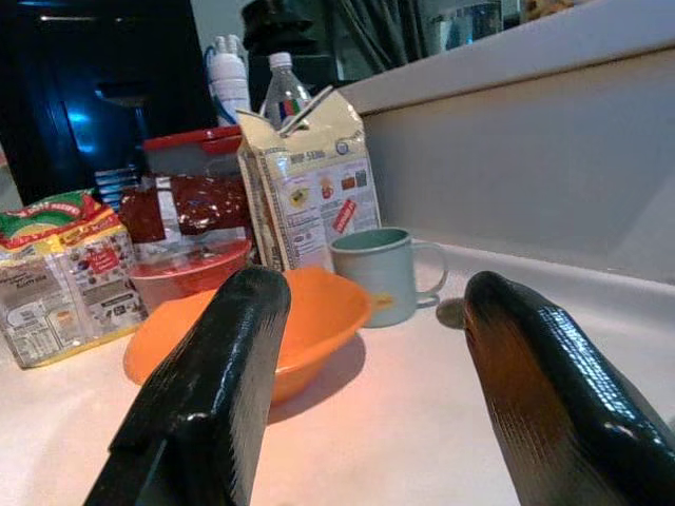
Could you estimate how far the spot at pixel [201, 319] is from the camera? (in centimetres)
7 cm.
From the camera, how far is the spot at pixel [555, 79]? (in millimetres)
I'd say 352 mm.
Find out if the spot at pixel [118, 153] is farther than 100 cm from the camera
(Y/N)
N
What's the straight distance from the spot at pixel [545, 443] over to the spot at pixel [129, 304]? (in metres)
Roughly 0.50 m in a straight line.
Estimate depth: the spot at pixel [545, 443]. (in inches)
Estimated at 3 in.
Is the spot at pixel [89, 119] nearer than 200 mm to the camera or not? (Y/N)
N
